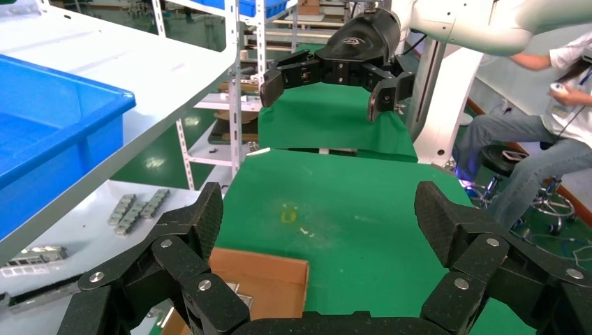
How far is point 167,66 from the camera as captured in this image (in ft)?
2.07

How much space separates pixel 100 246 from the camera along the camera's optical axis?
28.52 inches

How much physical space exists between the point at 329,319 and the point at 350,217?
0.62 meters

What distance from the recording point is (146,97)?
0.49 meters

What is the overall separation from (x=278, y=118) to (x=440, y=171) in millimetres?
791

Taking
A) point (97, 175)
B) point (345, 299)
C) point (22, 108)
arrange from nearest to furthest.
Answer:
point (97, 175), point (22, 108), point (345, 299)

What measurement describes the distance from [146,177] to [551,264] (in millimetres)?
2324

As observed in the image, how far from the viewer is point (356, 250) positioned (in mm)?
599

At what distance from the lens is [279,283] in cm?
52.6

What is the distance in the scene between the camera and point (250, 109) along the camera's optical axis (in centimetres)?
151.2

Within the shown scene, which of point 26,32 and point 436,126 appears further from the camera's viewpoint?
point 436,126

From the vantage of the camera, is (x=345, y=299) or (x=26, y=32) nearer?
(x=345, y=299)

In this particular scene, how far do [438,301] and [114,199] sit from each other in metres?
0.97

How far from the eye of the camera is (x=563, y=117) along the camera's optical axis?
1543mm

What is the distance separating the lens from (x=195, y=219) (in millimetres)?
123

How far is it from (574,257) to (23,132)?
2509 mm

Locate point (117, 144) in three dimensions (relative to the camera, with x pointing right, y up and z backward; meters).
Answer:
(-0.207, 0.031, -0.349)

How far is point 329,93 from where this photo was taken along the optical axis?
57.79 inches

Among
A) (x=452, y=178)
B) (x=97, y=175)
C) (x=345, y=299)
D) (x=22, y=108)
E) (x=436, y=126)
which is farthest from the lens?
(x=436, y=126)

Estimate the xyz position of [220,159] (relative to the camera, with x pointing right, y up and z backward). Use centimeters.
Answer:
(-42.7, 6.6, -169.7)

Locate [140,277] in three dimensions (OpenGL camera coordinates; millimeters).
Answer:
(-50, -34, -97)

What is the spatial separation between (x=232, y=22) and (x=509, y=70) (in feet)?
10.53
